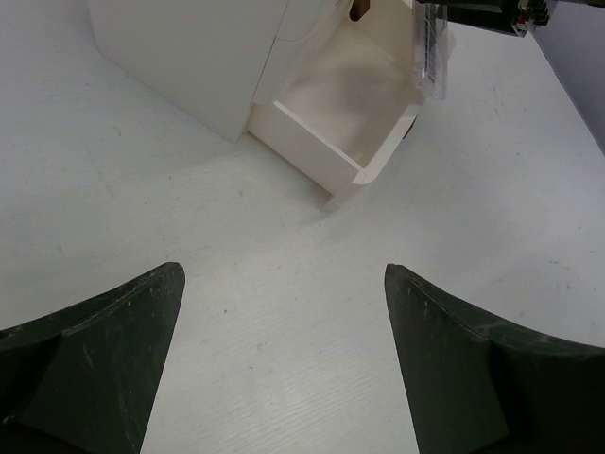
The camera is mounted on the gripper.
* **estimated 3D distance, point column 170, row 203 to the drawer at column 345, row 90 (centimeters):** 26.0
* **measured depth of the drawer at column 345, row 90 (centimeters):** 46.3
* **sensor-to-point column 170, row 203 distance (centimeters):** 35.2
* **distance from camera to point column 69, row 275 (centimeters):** 30.6
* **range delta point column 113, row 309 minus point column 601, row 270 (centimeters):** -42.8
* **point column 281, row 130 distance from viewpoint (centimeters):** 36.1
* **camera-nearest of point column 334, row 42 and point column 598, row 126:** point column 334, row 42
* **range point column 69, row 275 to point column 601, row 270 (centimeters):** 66.2
